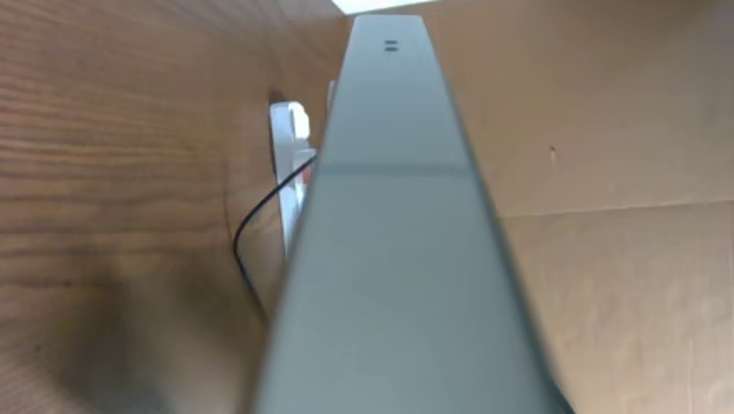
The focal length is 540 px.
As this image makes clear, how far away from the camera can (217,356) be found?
0.477 m

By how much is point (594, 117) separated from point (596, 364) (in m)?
0.465

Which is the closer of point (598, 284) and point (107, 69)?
point (107, 69)

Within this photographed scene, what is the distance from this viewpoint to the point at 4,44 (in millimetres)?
291

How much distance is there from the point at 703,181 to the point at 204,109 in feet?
2.837

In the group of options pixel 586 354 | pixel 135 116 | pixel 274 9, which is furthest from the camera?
pixel 586 354

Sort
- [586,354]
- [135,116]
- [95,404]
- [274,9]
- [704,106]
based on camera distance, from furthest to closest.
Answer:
1. [586,354]
2. [704,106]
3. [274,9]
4. [135,116]
5. [95,404]

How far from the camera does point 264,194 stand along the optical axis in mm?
614

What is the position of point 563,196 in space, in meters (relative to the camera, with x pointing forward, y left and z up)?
(0.995, -0.366, 0.020)

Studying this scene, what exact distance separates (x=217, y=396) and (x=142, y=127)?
0.234 m

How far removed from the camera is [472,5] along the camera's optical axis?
1.029 metres

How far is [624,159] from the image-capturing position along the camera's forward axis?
0.963m

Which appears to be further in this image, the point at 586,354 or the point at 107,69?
the point at 586,354

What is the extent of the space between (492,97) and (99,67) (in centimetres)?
78.3

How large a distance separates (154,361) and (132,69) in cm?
20.9

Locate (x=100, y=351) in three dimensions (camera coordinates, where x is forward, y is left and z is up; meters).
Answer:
(0.338, 0.163, -0.089)

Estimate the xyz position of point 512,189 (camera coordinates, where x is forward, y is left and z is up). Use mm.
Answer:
(1015, -277, 33)

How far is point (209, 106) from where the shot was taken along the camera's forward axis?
1.657 ft

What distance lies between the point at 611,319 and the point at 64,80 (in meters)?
0.966

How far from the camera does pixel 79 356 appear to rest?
32.1 centimetres

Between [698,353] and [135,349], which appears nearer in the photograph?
[135,349]

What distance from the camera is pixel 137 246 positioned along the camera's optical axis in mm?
384

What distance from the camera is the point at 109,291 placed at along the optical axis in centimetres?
35.2
